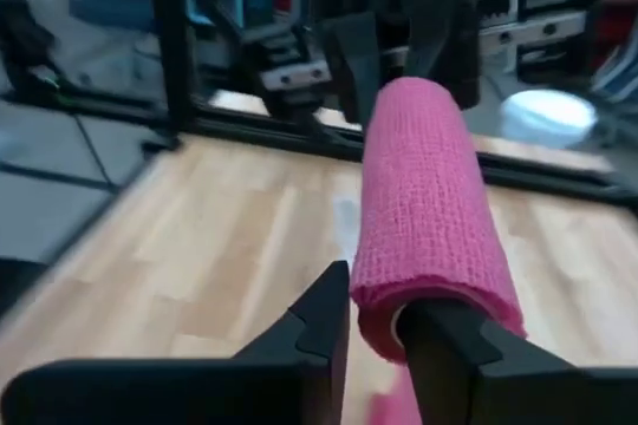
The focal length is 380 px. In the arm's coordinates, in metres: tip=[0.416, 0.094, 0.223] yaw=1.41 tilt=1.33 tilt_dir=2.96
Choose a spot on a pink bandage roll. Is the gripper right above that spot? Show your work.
Pink bandage roll: pixel (430, 255)
Going straight down, the gripper lands at: (376, 277)
Error right in the picture ≈ 0.007 m
Error up in the picture ≈ -0.015 m (measured parallel to the ground, though from here the point appears above the landing spot)
Picture right, in the arm's axes = (cos(yaw), sin(yaw)) = (cos(1.41), sin(1.41)) = (0.160, 0.987)
Picture up, in the arm's axes = (-sin(yaw), cos(yaw)) = (-0.987, 0.160)
Move = error right × picture right + error up × picture up = 0.007 × (0.160, 0.987) + (-0.015) × (-0.987, 0.160) = (0.016, 0.005) m
New position = tip + move = (0.416, 0.094) + (0.016, 0.005) = (0.432, 0.099) m
Length of the move = √(0.016² + 0.005²) = 0.017 m
Lined up (within 0.02 m)? 0.017 < 0.02, so yes
